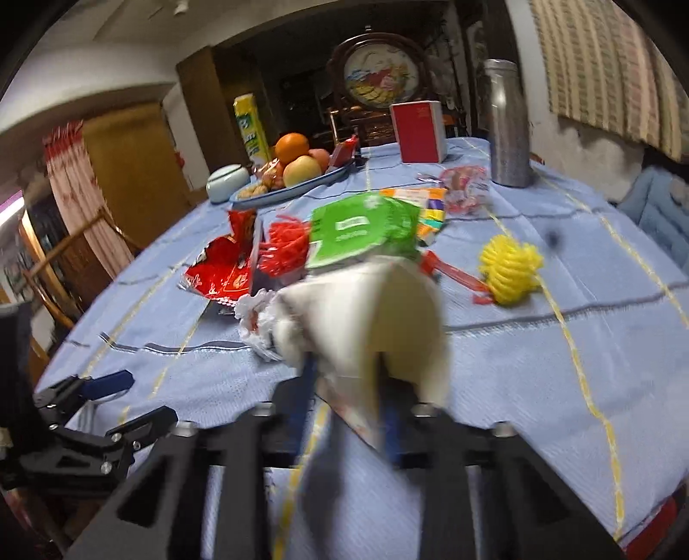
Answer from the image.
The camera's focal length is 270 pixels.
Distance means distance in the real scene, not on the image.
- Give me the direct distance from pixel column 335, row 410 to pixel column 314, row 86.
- 5093 mm
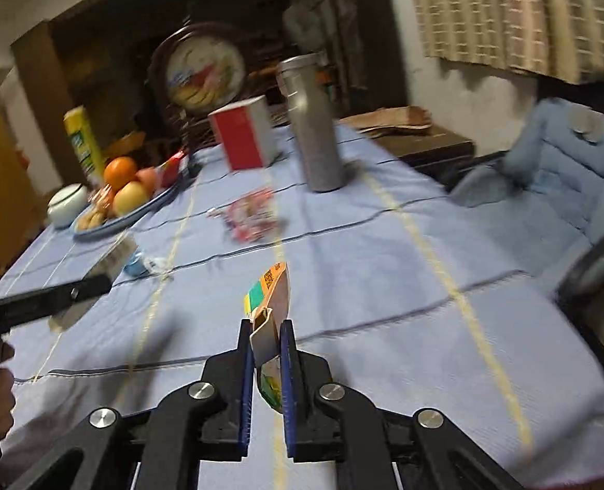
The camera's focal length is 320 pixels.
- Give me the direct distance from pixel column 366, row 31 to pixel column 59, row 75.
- 2243 mm
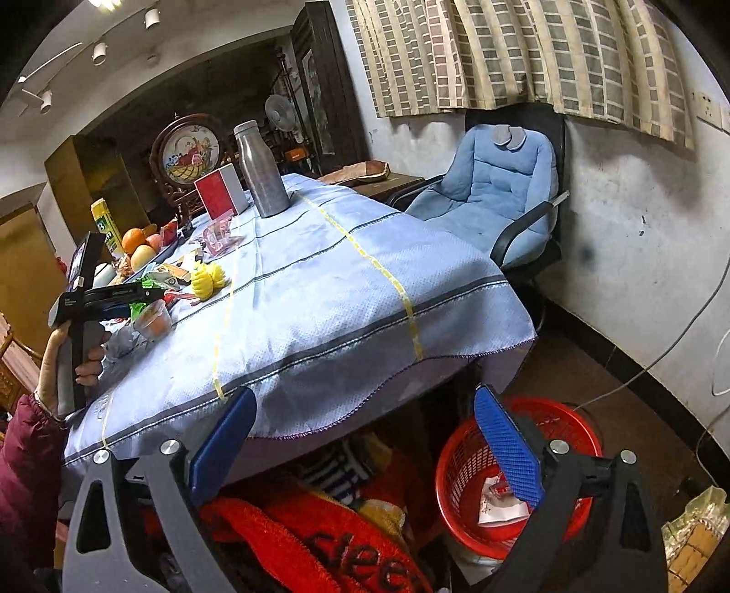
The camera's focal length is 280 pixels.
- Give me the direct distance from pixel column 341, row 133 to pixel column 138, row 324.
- 1915 mm
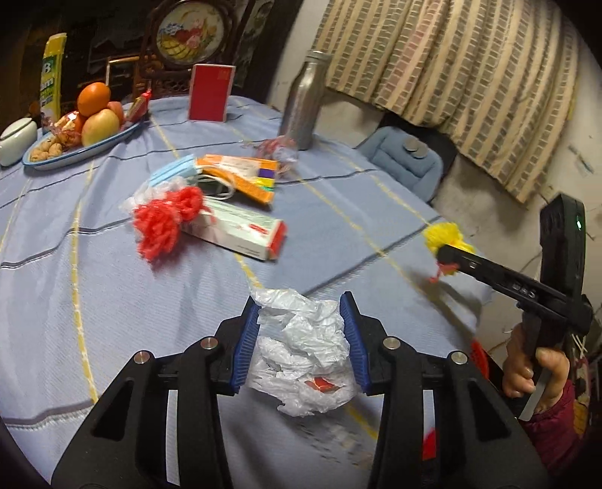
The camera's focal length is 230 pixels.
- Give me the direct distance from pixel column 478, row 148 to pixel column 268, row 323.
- 1060 mm
